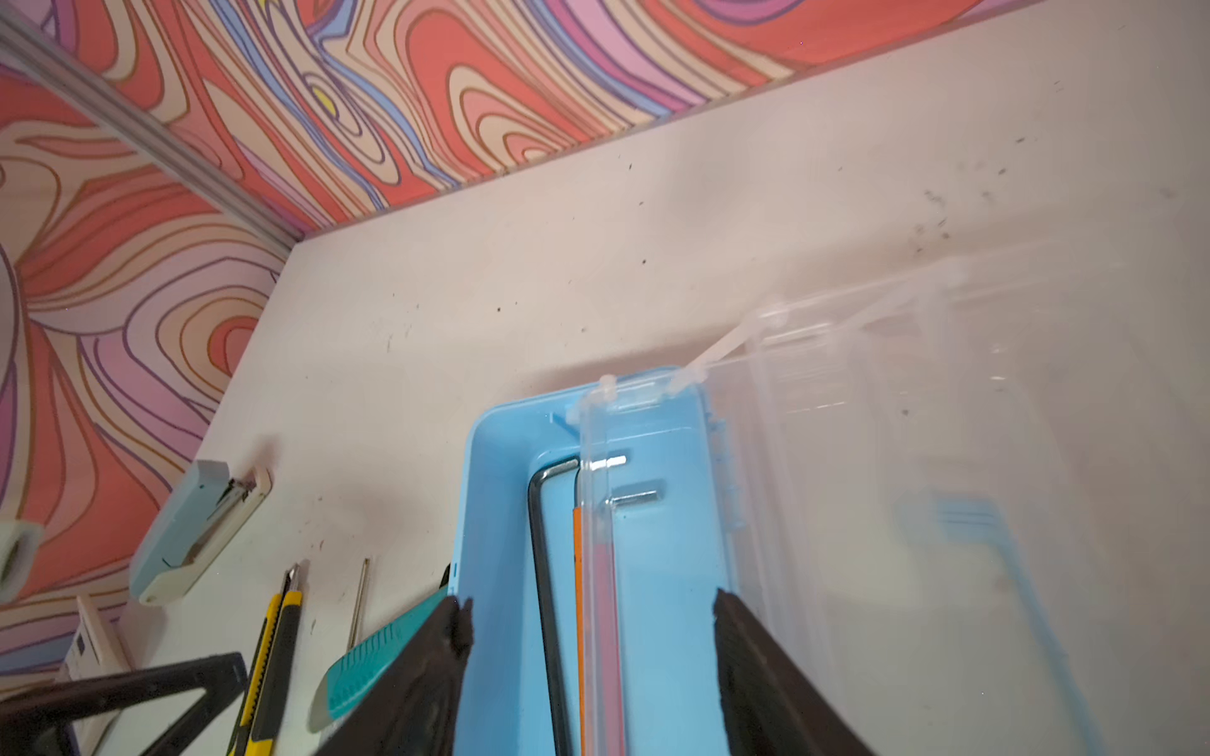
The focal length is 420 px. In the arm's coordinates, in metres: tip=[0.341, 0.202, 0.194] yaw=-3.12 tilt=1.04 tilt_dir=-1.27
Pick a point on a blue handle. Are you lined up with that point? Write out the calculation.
Blue handle: pixel (359, 668)
Where the gripper would land, going straight down: (713, 623)
Offset right in the picture ≈ -0.245 m
Offset up in the picture ≈ -0.023 m
Picture right, in the arm's axes = (cos(yaw), sin(yaw)) = (cos(-3.12), sin(-3.12)) = (-1.000, -0.022)
Picture up, in the arm's axes = (-sin(yaw), cos(yaw)) = (0.022, -1.000)
Move = offset right × picture right + offset up × picture up = -0.245 × (-1.000, -0.022) + (-0.023) × (0.022, -1.000) = (0.244, 0.028) m
Goal = tip + move = (0.341, 0.202) + (0.244, 0.028) = (0.585, 0.230) m
Distance to move = √(0.244² + 0.028²) = 0.246 m
Lined up (within 0.02 m)? 0.246 ≥ 0.02, so no
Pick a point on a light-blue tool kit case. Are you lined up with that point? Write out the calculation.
Light-blue tool kit case: pixel (876, 470)
Where the gripper would land, going straight down: (713, 623)
Offset right in the picture ≈ 0.101 m
Offset up in the picture ≈ 0.070 m
Picture right, in the arm's axes = (cos(yaw), sin(yaw)) = (cos(-3.12), sin(-3.12)) = (-1.000, -0.022)
Picture up, in the arm's axes = (-sin(yaw), cos(yaw)) = (0.022, -1.000)
Move = offset right × picture right + offset up × picture up = 0.101 × (-1.000, -0.022) + 0.070 × (0.022, -1.000) = (-0.099, -0.072) m
Goal = tip + move = (0.341, 0.202) + (-0.099, -0.072) = (0.242, 0.130) m
Distance to move = √((-0.099)² + (-0.072)²) = 0.122 m
Lined up (within 0.02 m)? 0.122 ≥ 0.02, so no
